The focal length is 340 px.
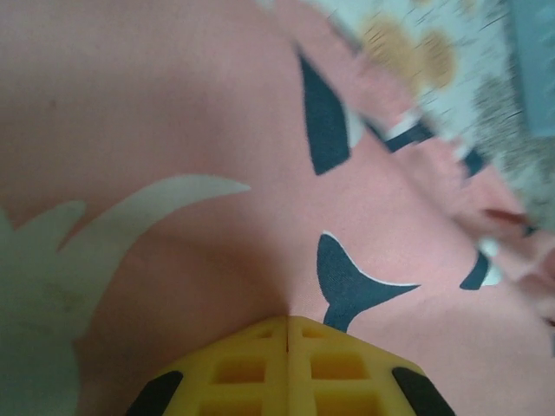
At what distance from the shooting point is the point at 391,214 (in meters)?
0.12

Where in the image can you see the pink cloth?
(173, 113)

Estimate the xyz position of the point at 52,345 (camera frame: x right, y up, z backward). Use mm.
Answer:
(-50, -30, -74)

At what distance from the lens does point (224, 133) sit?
95 millimetres

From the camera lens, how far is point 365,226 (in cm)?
11.4

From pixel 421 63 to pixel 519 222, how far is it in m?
0.10

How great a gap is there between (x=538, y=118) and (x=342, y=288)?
0.21 metres

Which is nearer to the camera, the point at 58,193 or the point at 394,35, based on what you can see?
the point at 58,193

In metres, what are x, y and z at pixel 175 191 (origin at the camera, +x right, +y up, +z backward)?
(-0.027, 0.005, -0.088)

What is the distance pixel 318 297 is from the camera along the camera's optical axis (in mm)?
104

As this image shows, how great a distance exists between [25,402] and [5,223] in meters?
0.04

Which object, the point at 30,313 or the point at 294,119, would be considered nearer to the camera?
the point at 30,313

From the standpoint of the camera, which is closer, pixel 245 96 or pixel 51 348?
pixel 51 348

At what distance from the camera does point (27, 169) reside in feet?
0.24

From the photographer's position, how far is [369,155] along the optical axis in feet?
0.39

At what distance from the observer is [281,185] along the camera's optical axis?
3.97 inches

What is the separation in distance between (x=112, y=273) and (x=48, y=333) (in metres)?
0.02

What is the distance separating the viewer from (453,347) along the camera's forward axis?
13.1cm
